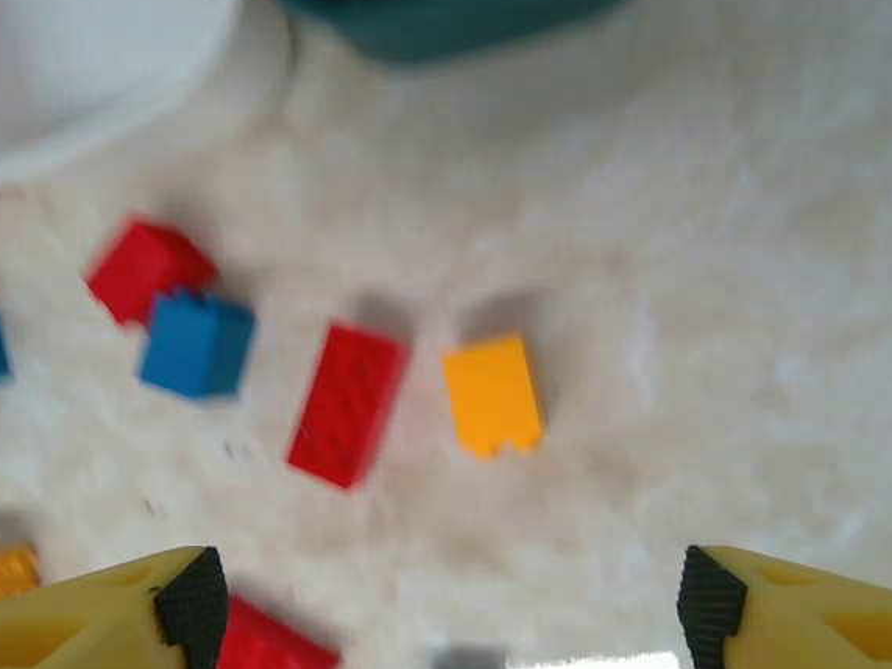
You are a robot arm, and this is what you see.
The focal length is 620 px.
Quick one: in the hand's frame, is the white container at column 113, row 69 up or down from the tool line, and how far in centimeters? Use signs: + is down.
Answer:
-6.5
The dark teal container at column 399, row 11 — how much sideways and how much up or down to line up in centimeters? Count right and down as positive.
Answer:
-1.7, -8.4
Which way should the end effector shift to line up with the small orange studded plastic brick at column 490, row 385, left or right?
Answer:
right
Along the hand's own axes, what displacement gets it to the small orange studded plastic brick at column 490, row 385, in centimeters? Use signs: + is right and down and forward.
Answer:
1.5, 4.0, 13.0
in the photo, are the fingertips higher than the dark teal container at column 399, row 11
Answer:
no
